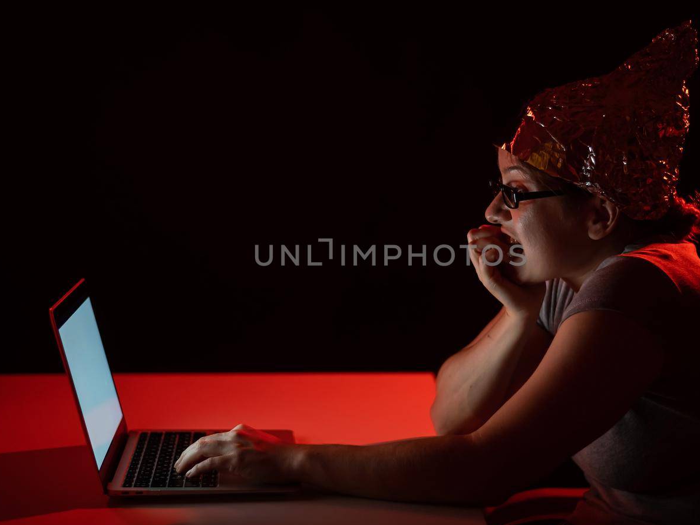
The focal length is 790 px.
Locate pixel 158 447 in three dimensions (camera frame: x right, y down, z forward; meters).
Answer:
(-0.35, 0.34, 1.48)

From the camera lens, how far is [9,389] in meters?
1.83

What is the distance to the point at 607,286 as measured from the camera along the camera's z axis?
1202 millimetres

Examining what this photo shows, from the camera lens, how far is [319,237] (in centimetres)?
262

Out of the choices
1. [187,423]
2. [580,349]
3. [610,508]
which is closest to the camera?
[580,349]

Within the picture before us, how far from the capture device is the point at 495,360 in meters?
1.65

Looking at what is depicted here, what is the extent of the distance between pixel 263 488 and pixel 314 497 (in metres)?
0.08

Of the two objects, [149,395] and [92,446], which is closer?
[92,446]

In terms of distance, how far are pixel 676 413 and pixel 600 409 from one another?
0.16 m

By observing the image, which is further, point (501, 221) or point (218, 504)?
point (501, 221)

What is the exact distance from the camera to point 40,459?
147 centimetres

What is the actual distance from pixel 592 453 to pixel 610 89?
651 mm

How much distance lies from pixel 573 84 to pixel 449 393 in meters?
0.68

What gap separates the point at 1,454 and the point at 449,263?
5.13ft

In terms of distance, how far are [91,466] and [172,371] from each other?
4.21 feet

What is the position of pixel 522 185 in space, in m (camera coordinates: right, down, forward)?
(0.32, -0.14, 1.46)

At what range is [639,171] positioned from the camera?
134 centimetres

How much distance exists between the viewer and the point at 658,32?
2437 millimetres

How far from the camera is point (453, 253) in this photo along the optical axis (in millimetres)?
2640

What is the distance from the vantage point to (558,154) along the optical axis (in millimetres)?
1387

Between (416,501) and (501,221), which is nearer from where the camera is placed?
(416,501)

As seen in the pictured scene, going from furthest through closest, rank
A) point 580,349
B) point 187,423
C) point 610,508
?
point 187,423 → point 610,508 → point 580,349

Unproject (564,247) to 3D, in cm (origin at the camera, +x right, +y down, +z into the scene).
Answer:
(40, -3, 145)
